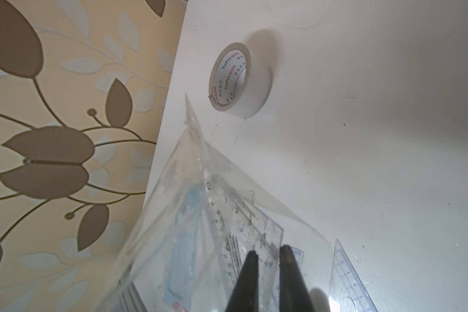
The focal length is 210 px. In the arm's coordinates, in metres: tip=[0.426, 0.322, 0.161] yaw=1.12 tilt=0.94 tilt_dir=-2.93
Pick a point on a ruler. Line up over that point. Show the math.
Ruler: at (352, 306)
Going straight down, the gripper lands at: (363, 226)
Gap right in the image ≈ -0.017 m
Gap up in the image ≈ -0.070 m
Image right, in the arm's axes = (cos(yaw), sin(yaw)) = (cos(1.12), sin(1.12)) = (0.436, 0.900)
Image up, in the arm's axes = (-sin(yaw), cos(yaw)) = (-0.900, 0.436)
Move = gap right * image right + gap up * image up = -0.017 * (0.436, 0.900) + (-0.070) * (-0.900, 0.436) = (0.056, -0.046) m
Goal = tip + move = (0.426, 0.322) + (0.056, -0.046) = (0.482, 0.276) m
Distance to move = sqrt(0.056^2 + (-0.046)^2) = 0.072 m
Lined up to begin with (within 0.02 m)? 0.072 >= 0.02, so no
